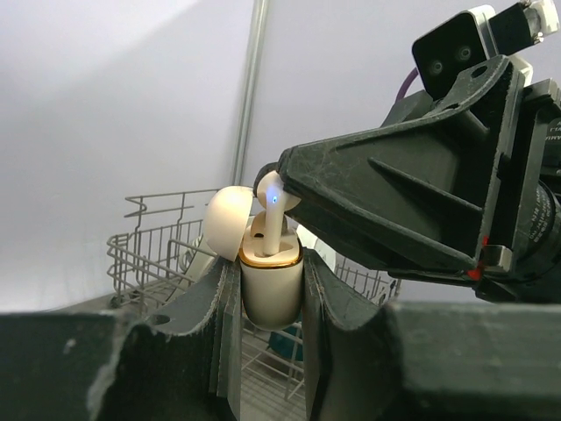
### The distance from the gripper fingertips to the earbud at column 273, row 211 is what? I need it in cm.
3.7 cm

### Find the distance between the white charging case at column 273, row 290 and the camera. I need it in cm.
11.5 cm

